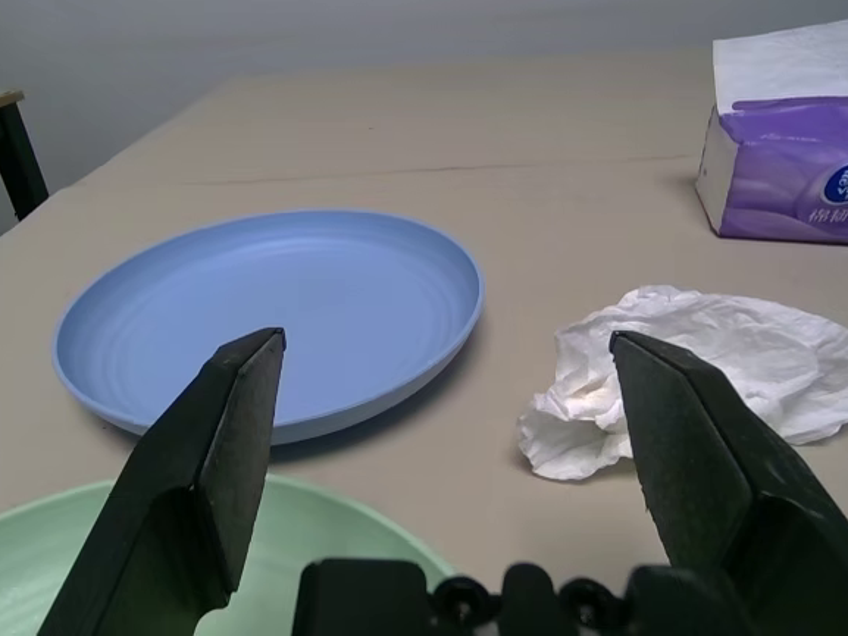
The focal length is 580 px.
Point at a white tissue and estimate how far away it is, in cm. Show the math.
Pixel: (809, 62)
Opposite edges: (785, 31), (793, 95)
Size in pixels = √((793 - 785)² + (95 - 31)²) = 64 px
Physical size ≈ 3.9 cm
Distance = focal length × physical size / size in pixels = 580 × 3.9 / 64 = 35.3 cm
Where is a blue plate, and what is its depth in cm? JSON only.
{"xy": [374, 294], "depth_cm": 29.0}
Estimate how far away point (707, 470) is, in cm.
8.4
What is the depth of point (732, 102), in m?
0.345
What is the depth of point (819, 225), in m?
0.320
